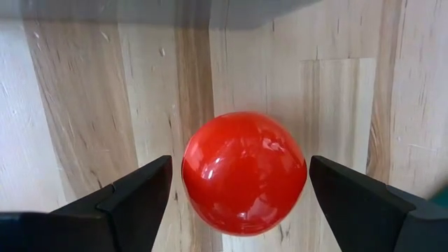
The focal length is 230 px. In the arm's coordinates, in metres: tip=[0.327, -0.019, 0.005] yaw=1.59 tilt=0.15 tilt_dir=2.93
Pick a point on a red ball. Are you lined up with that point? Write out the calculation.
Red ball: at (244, 173)
Where the gripper would land: (246, 167)
Error right in the picture ~ -0.003 m
Error up in the picture ~ 0.006 m (measured parallel to the ground, though from here the point appears below the landing spot)
Picture right, in the arm's axes = (cos(yaw), sin(yaw)) = (cos(1.59), sin(1.59)) = (-0.019, 1.000)
Picture up, in the arm's axes = (-sin(yaw), cos(yaw)) = (-1.000, -0.019)
Move = error right * picture right + error up * picture up = -0.003 * (-0.019, 1.000) + 0.006 * (-1.000, -0.019) = (-0.006, -0.003) m
New position = tip + move = (0.327, -0.019) + (-0.006, -0.003) = (0.321, -0.022) m
Distance to move = sqrt((-0.006)**2 + (-0.003)**2) = 0.007 m
Lined up (within 0.02 m)? 0.007 < 0.02, so yes
